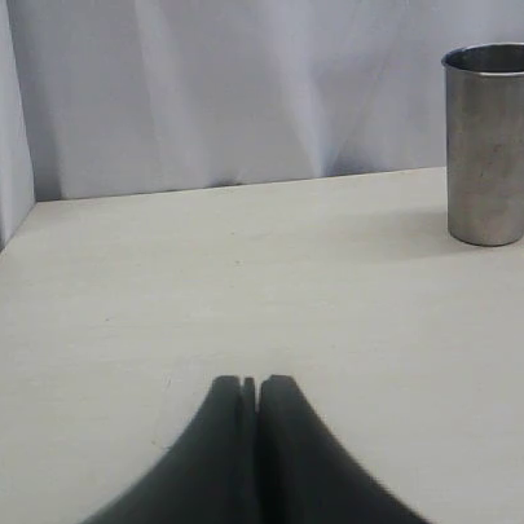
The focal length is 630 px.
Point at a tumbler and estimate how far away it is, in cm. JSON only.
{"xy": [498, 142], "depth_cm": 47.7}
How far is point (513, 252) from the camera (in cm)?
51.3
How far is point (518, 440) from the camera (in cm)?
34.9
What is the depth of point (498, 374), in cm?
39.5
